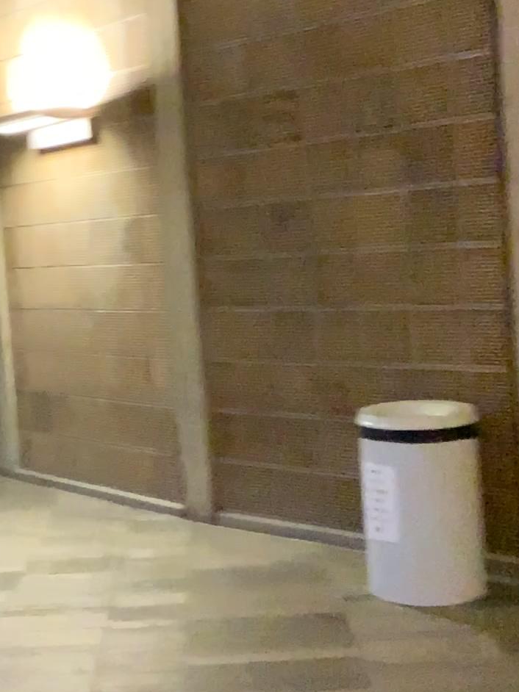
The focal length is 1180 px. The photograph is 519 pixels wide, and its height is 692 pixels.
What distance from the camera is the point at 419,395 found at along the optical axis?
16.4 ft

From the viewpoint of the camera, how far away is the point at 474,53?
4709 mm

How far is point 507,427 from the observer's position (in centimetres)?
484

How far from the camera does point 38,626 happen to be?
445 centimetres

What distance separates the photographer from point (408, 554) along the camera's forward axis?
458 centimetres

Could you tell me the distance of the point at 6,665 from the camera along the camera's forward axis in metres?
4.07

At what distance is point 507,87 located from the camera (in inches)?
181

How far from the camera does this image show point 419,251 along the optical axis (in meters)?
4.96
